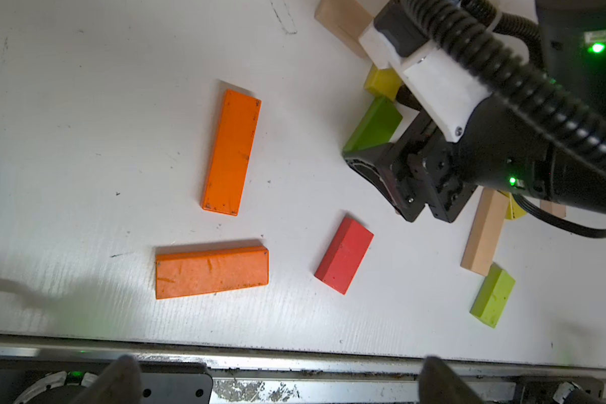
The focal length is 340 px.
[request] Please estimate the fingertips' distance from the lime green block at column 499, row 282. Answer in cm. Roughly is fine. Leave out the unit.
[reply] 39
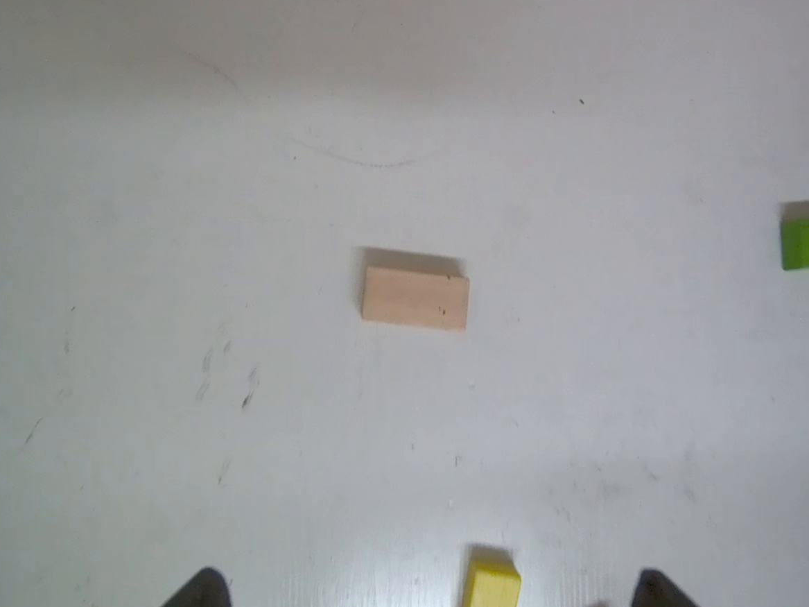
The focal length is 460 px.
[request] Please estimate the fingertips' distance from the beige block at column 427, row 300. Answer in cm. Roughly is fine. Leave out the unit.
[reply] 17
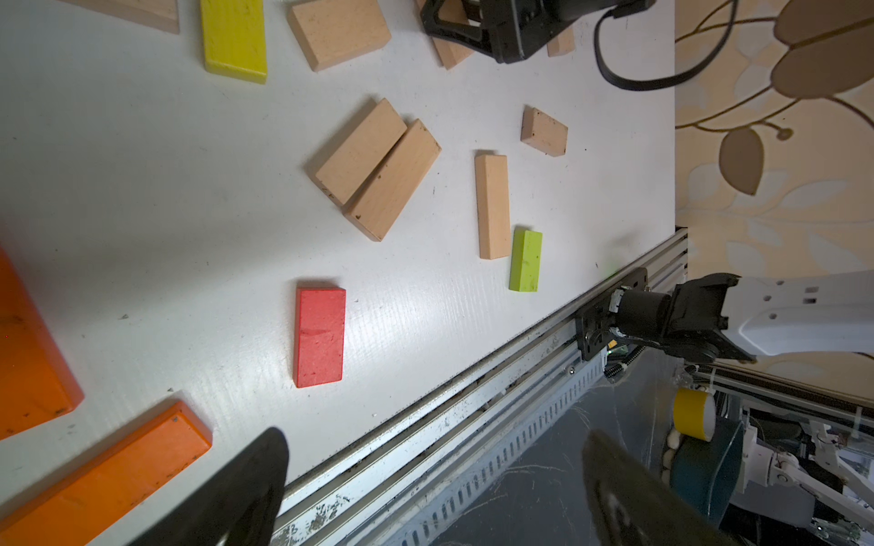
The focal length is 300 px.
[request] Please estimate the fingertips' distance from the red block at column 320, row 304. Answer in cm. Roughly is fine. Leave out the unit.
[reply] 13
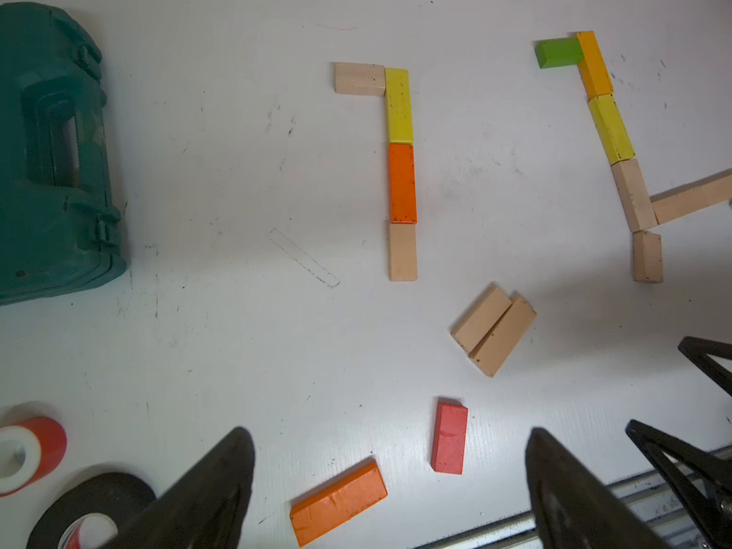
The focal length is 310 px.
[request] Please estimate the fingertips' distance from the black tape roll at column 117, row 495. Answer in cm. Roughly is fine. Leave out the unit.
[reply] 31
